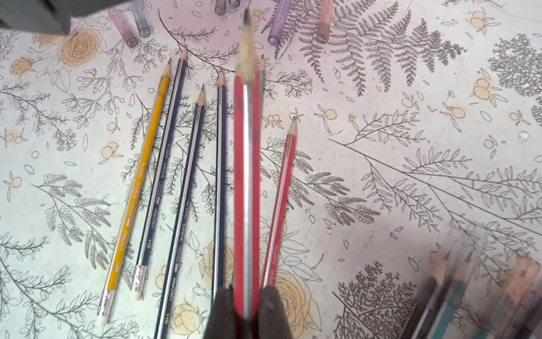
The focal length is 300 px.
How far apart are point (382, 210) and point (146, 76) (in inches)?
8.09

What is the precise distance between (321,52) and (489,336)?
0.20m

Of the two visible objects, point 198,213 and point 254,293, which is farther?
point 198,213

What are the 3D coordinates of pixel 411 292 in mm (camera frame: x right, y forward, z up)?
(82, 191, -66)

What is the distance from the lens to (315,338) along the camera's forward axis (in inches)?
7.24

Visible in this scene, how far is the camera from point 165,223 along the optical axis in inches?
8.01

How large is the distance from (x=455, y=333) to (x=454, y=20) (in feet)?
0.69

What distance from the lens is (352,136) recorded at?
0.22 meters

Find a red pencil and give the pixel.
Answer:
(246, 155)

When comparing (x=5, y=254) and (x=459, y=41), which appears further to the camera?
(x=459, y=41)

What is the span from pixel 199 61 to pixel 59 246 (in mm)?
167

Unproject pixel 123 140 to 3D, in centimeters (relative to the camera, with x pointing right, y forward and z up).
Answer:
(-11.6, 22.2, 2.2)

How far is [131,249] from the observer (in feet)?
0.65

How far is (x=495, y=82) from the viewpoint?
0.23 metres

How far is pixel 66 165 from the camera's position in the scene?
217mm

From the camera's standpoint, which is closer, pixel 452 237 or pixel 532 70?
pixel 452 237

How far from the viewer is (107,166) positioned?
0.708 ft

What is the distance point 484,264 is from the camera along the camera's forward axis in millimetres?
194
